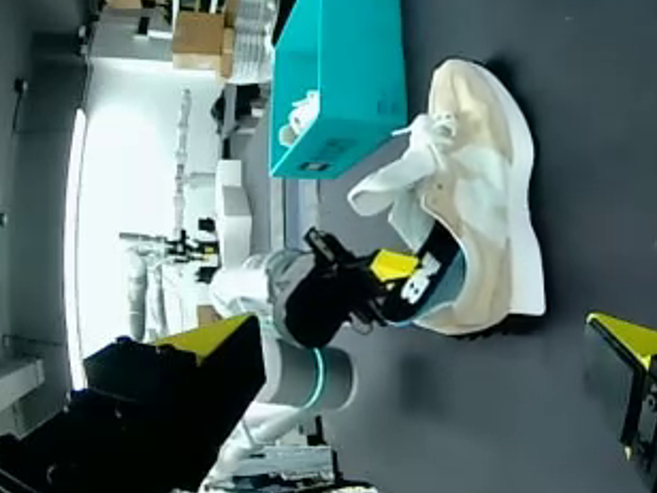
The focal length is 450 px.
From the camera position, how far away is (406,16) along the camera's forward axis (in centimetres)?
62.5

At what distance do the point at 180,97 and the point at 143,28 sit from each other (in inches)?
39.86

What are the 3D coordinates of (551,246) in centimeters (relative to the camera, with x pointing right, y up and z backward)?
(20.1, -0.5, -37.4)

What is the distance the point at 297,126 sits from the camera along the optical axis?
800 millimetres

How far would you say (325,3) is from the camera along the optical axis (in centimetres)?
60.2

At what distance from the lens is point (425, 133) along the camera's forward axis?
0.40 m

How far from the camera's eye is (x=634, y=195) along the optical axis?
0.28 m

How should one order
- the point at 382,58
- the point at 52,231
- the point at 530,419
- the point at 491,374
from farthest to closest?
1. the point at 52,231
2. the point at 382,58
3. the point at 491,374
4. the point at 530,419

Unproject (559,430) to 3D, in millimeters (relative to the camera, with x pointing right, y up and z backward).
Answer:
(208, -189, -367)

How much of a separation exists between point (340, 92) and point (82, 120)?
508.9 cm

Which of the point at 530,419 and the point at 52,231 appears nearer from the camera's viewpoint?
the point at 530,419

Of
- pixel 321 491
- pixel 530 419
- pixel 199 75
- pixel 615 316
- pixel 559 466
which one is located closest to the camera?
pixel 615 316

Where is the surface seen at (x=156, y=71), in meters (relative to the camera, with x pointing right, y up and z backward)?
(-2.135, 1.939, -4.794)

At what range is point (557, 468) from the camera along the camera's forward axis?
368mm

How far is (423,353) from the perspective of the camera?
2.022 ft

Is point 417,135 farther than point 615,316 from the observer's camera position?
Yes

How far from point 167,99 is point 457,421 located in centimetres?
510.2

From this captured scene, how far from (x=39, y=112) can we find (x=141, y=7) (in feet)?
5.72

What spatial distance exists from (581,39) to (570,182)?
0.13 m

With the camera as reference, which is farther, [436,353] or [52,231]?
[52,231]

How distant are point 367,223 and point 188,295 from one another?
4130 millimetres

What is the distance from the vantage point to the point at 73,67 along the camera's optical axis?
4.54 meters

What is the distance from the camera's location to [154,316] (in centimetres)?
254.7
